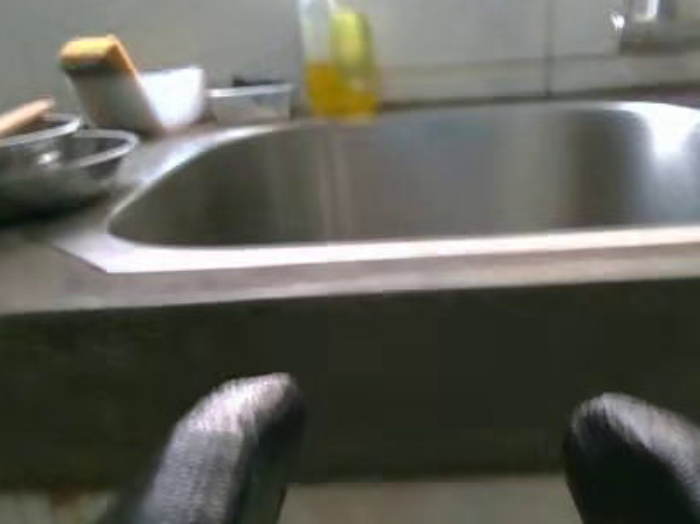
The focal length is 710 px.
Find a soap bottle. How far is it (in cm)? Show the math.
Position in the image: (342, 78)
Edges: (300, 26), (367, 22)
Size in pixels = √((367 − 300)² + (26 − 22)²) = 67 px
True size ≈ 6.8 cm
Depth = focal length × true size / size in pixels = 710 × 6.8 / 67 = 72.1 cm
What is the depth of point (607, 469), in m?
0.093
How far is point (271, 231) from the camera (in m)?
0.692
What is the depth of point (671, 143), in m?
0.637
